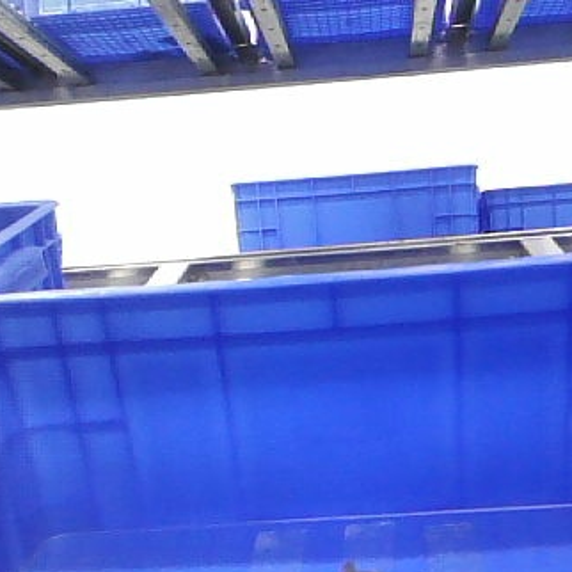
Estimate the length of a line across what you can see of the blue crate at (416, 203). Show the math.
Real span ≈ 42.7 cm
Opposite edges: (237, 218), (476, 199)
Span in pixels = √((476 - 237)² + (218 - 199)²) = 240 px
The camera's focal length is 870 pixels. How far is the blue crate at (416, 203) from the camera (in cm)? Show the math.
Distance from the camera = focal length · real span / span in pixels = 870 · 42.7 / 240 = 154.8 cm
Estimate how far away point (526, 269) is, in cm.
49.1
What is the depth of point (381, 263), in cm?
117.8
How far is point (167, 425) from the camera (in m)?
0.535
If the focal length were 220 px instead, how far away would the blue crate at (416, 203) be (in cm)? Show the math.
Distance from the camera = focal length · real span / span in pixels = 220 · 42.7 / 240 = 39.1 cm
